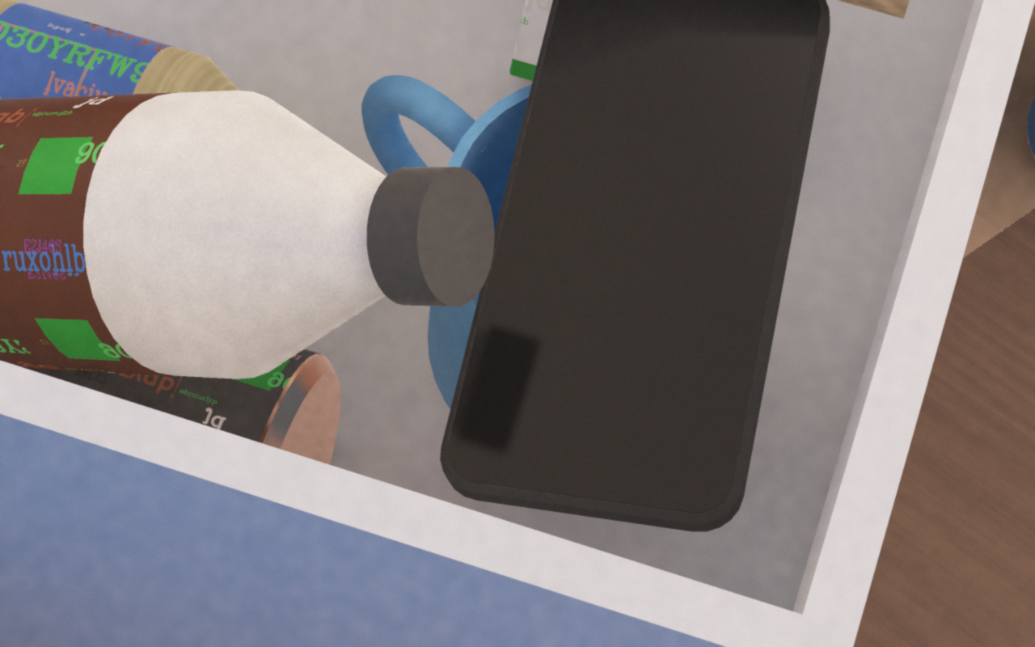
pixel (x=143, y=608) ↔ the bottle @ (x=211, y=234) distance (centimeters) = 10
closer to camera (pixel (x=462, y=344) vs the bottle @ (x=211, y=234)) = bottle @ (x=211, y=234)
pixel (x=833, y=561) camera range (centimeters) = 39
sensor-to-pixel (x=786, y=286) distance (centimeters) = 66
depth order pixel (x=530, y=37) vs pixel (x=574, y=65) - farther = pixel (x=530, y=37)
